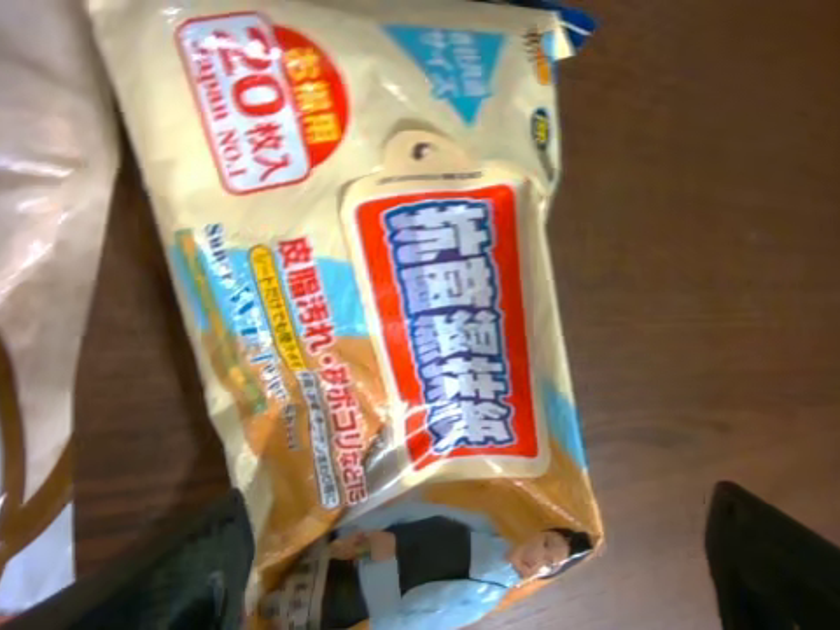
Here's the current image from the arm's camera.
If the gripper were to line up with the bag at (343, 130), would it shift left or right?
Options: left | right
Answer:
left
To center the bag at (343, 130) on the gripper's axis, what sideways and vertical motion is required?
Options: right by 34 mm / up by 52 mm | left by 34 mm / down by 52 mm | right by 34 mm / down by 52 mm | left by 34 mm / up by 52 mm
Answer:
left by 34 mm / up by 52 mm
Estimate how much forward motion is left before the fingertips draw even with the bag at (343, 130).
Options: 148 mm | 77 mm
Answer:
77 mm
